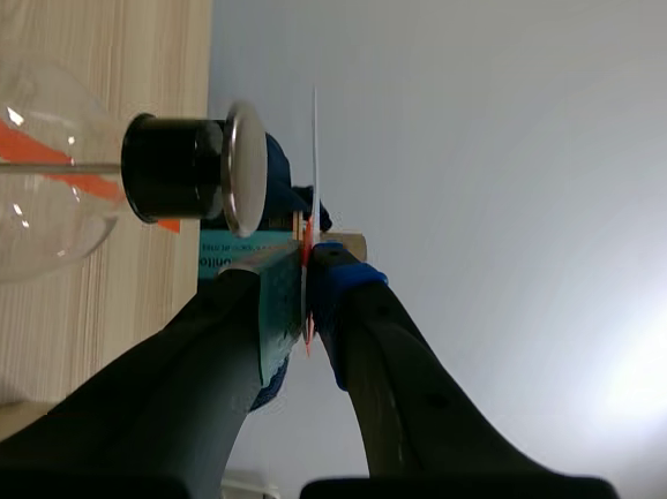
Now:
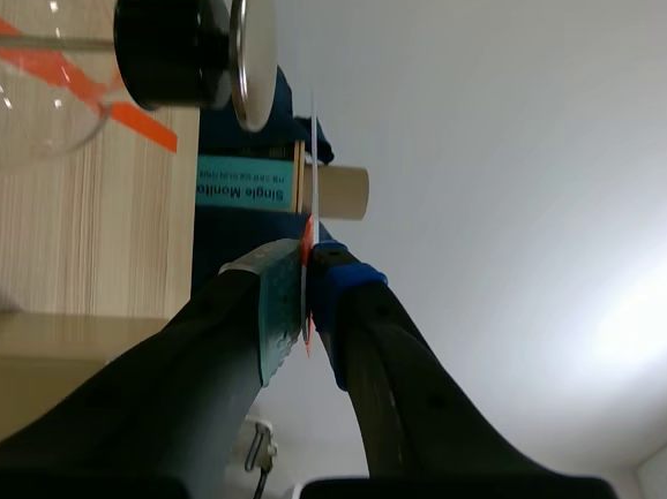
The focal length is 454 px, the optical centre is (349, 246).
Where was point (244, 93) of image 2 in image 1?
[234, 209]
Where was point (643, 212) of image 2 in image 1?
[642, 259]
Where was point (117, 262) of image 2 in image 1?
[121, 343]
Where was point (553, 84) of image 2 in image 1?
[540, 142]
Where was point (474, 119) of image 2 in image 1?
[467, 178]
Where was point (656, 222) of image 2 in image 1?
[656, 268]
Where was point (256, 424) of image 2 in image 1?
[264, 495]
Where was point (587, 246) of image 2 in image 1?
[590, 295]
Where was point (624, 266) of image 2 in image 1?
[630, 313]
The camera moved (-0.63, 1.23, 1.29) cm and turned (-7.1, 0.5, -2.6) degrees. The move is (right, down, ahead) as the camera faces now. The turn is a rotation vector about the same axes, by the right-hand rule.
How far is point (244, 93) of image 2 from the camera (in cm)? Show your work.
In image 1: (234, 209)
Lens distortion: small
Without the rotation = (234, 209) rotated by (7.1, -0.5, 2.6) degrees = (231, 146)
Parallax in y = 146 - 93 = 53 px
Pixels from centre = 146 - 246 = -100 px
Depth = (focal length · move down - pixels from centre · move ahead) / parallax = (454 · 1.23 - (-100) · 1.29) / 53 = (558.42 - (-129)) / 53 = 687.42 / 53 = 13.0 cm
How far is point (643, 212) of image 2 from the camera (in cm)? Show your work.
In image 1: (642, 259)
Lens distortion: small
Without the rotation = (642, 259) rotated by (7.1, -0.5, 2.6) degrees = (637, 216)
Parallax in x = 637 - 643 = -6 px, too small to triangulate
Estimated depth ≈ 119.8 cm
